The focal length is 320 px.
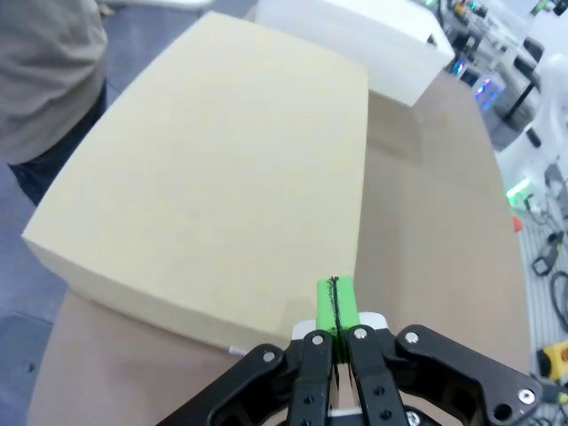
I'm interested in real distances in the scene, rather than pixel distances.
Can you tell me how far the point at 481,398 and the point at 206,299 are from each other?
0.147 meters

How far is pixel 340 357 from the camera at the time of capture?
0.111m

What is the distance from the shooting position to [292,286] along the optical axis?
0.644ft

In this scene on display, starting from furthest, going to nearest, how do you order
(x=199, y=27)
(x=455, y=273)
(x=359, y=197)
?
(x=455, y=273) > (x=199, y=27) > (x=359, y=197)

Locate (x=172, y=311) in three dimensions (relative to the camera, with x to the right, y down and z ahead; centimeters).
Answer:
(-7.2, 6.0, 19.1)

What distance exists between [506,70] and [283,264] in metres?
3.295

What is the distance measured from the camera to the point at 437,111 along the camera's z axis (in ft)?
1.927

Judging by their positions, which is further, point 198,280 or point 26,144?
point 26,144

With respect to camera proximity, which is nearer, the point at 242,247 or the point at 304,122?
the point at 242,247

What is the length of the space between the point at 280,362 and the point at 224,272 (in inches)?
3.83

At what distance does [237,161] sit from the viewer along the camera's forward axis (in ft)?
0.761

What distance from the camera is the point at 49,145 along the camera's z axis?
443 mm

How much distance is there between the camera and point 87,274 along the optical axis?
0.172 metres

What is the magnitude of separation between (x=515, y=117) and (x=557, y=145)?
2499 mm

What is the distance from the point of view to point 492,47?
1802 millimetres

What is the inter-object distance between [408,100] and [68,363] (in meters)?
0.643

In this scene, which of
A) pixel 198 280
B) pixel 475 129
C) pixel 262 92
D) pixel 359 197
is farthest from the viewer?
pixel 475 129

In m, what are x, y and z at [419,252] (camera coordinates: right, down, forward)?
(0.173, 0.044, 0.390)

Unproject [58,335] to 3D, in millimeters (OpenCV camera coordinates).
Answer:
(-215, 111, 237)

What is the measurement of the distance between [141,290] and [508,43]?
2.563m

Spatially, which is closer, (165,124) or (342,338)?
(342,338)

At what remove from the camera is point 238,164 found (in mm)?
230

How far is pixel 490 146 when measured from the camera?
22.95 inches
